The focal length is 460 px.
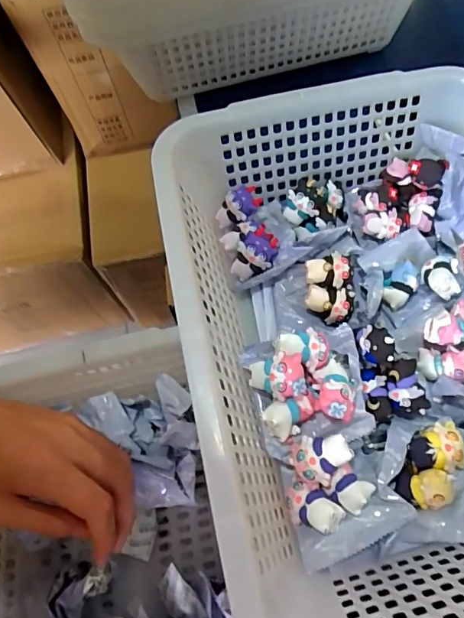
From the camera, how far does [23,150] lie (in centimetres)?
88.3

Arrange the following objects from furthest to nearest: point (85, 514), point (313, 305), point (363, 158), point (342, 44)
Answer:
1. point (342, 44)
2. point (363, 158)
3. point (313, 305)
4. point (85, 514)

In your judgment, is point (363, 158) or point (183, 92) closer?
point (363, 158)

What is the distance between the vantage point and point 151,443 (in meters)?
0.41

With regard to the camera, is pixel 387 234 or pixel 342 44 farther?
pixel 342 44

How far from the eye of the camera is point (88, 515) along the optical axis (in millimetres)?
304

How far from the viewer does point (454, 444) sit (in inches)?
11.13

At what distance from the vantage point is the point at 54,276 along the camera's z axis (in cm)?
89.1

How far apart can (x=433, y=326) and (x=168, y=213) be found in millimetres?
201

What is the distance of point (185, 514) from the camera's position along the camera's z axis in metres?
0.42

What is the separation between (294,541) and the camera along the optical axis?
11.59 inches

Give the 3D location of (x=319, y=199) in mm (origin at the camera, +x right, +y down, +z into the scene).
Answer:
(70, -88, 356)

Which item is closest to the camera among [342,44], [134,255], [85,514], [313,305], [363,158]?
[85,514]

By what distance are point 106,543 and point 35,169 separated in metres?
0.83

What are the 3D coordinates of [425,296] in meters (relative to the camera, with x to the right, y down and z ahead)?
(0.153, -0.010, 0.351)

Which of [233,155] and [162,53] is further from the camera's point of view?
[162,53]

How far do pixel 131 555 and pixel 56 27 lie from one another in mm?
713

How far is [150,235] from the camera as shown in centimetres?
85.1

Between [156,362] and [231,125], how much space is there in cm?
20.8

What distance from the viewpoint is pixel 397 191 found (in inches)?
14.27

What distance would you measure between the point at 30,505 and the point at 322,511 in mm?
185

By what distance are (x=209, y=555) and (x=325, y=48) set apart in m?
0.49

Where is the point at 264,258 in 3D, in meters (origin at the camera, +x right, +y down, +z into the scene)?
(0.025, -0.039, 0.345)
